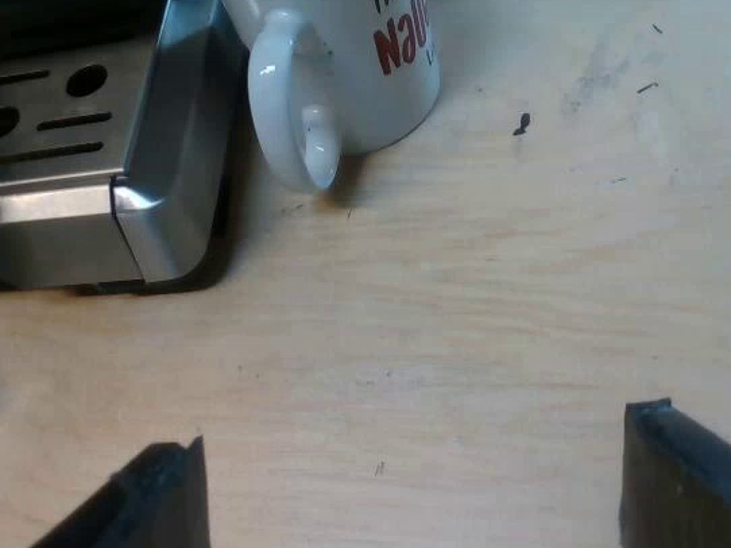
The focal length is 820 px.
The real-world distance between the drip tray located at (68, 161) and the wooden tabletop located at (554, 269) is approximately 19.5cm.
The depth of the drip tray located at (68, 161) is 33.0cm.
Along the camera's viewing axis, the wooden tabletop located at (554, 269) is 31.9cm out.
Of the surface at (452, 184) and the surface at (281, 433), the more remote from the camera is the surface at (452, 184).
